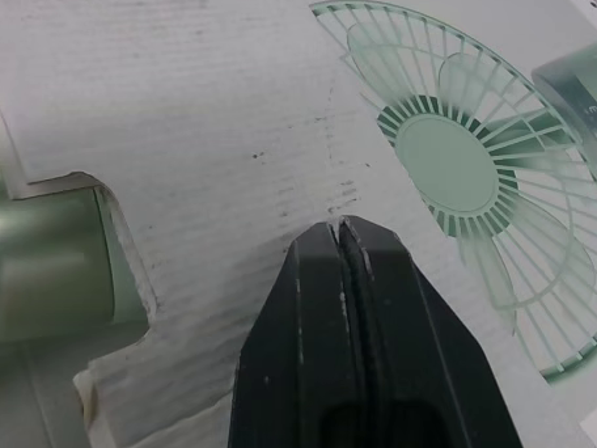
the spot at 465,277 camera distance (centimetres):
11.7
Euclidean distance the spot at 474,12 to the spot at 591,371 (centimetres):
12.2
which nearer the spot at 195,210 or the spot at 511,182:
spot at 195,210
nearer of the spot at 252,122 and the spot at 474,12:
spot at 252,122
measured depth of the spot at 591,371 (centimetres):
12.1
